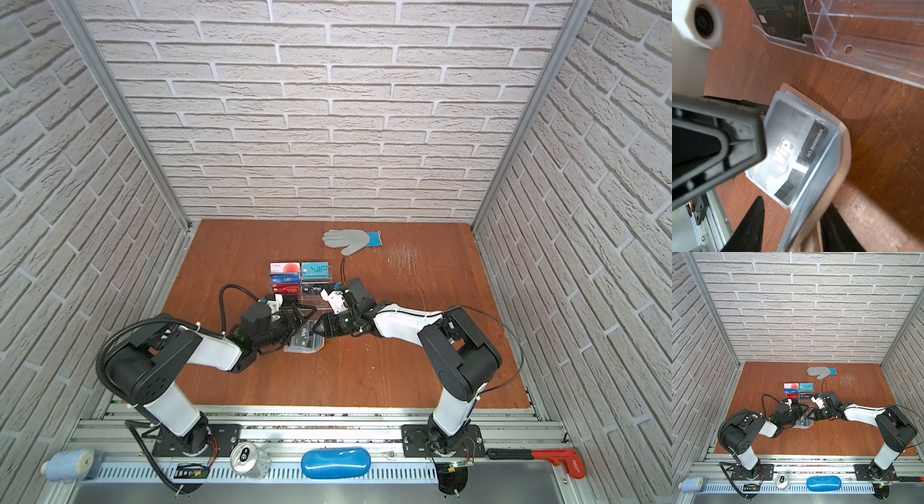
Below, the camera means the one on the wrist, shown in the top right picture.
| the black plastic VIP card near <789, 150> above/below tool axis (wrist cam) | up: 12 mm |
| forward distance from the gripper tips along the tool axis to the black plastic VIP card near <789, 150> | 39 mm |
